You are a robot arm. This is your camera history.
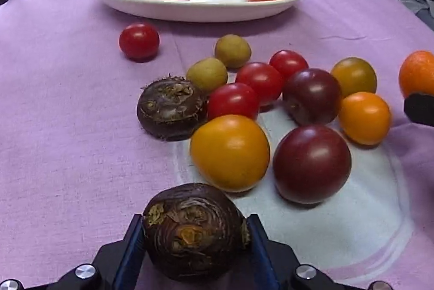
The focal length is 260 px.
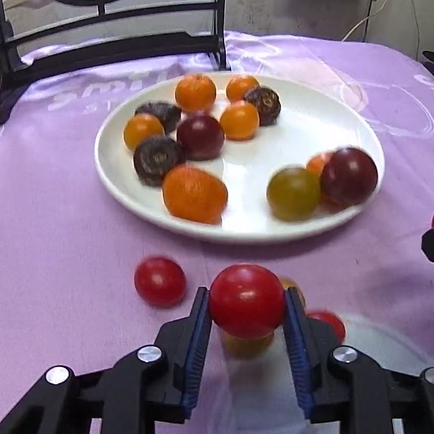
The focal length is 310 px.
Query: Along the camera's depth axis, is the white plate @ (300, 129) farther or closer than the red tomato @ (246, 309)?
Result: Farther.
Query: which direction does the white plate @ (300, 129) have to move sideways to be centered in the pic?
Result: Left.
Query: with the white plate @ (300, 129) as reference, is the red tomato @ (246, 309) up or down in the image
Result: Down.
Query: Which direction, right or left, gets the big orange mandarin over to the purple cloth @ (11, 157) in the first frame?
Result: Left.
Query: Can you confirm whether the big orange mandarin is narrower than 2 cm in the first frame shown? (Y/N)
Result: N.
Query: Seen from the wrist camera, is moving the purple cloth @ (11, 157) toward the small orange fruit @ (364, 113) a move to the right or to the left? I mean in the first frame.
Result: Right.
